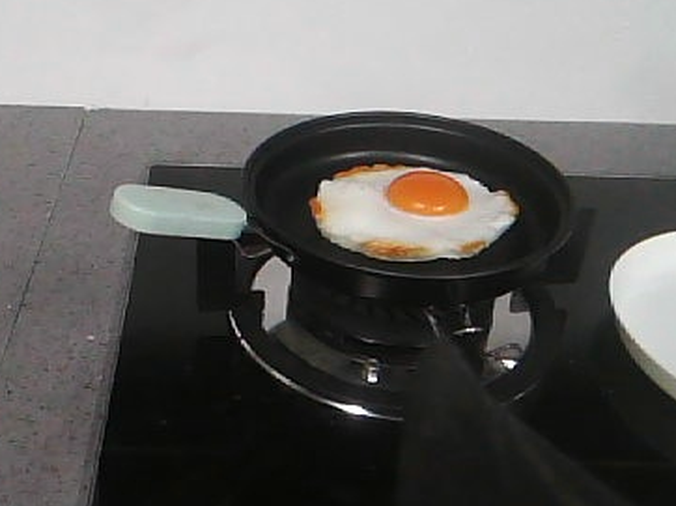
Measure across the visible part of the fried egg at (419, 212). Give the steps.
Real size ≈ 10.5 cm
Edges: (312, 212), (518, 212)
Size in the image = 518 - 312 = 206 px
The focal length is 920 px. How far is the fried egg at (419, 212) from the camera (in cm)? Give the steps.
Depth = focal length × real size / size in the image = 920 × 10.5 / 206 = 46.9 cm
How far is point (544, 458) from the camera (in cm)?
9.5
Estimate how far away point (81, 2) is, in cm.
69.9
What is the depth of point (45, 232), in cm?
59.1
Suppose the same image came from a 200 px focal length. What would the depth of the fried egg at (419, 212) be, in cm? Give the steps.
Depth = focal length × real size / size in the image = 200 × 10.5 / 206 = 10.2 cm
